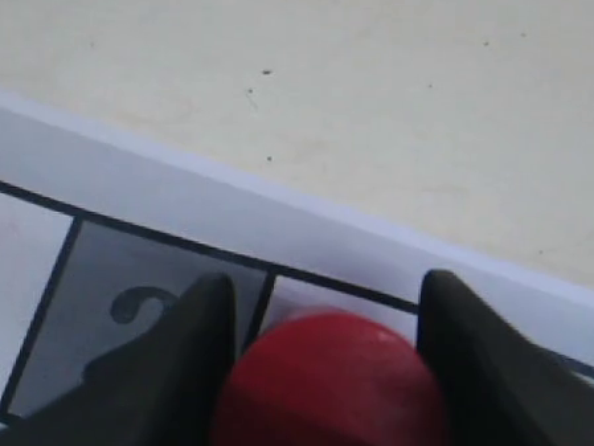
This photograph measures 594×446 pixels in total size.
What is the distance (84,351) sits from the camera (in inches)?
5.78

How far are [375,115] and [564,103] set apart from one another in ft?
0.149

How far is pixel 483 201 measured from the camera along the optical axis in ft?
0.497

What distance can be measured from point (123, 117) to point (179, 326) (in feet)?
0.238

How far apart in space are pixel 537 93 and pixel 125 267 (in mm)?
105

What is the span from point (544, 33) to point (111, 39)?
10.4 centimetres

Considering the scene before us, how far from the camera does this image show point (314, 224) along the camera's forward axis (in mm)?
150

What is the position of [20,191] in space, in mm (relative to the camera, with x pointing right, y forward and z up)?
(-63, 150, 7)

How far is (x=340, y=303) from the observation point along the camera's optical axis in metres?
0.149

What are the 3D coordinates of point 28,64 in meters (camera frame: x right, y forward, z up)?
(-0.063, 0.153, 0.037)

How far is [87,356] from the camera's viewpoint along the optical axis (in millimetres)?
147

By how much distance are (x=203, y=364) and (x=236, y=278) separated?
0.176 ft

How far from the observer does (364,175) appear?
0.152m

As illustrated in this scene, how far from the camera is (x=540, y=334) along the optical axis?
0.148 meters

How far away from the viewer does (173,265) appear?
149 millimetres

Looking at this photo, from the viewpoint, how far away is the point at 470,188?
152 mm

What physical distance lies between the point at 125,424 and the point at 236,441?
0.028 meters

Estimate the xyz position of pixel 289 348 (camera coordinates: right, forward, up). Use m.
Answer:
(-0.001, 0.096, -0.018)
